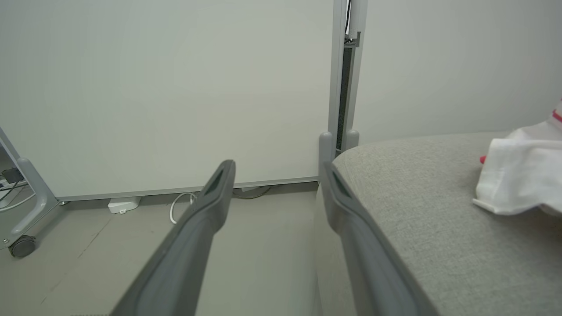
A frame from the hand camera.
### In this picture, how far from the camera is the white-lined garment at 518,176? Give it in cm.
Roughly 17.3 cm

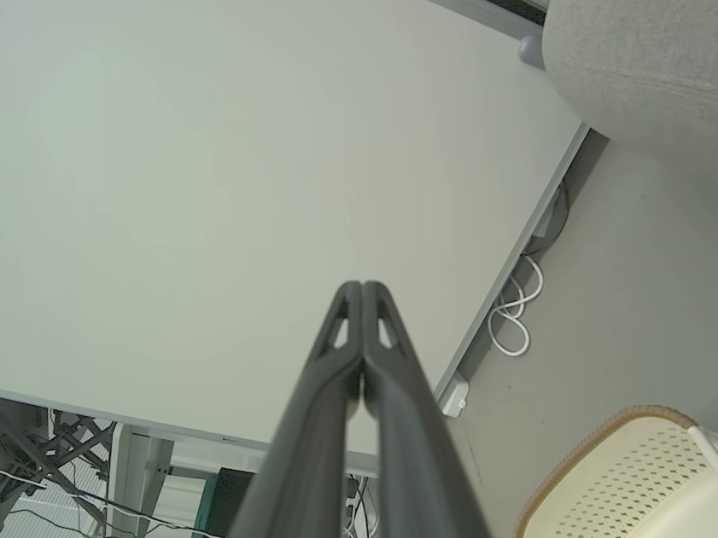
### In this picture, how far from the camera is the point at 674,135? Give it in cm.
Roughly 25.6 cm

